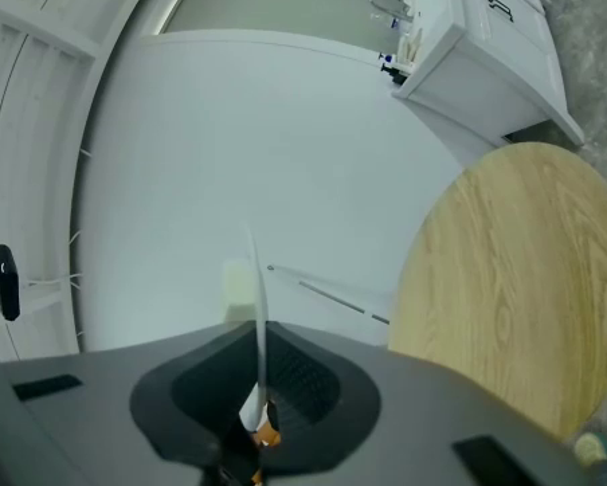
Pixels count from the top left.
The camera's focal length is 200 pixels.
I'd like the distance from the camera to pixel x=324, y=90. Answer in centimetres. No need to be exact.
Answer:
84 centimeters
Which is the closer of the two, pixel x=163, y=355 or pixel x=344, y=65?
Answer:
pixel x=163, y=355
camera to pixel x=129, y=89 distance pls
Answer in centimetres. No need to be exact.
Answer:
81 centimeters
Checking: how far is pixel x=220, y=180 from my camera right now (centimetres)? No need to be exact.
Answer:
93 centimeters
camera-to-pixel x=190, y=257 minus camera-to-pixel x=274, y=82 (centimetres)? No need to be exact.
Answer:
19 centimeters
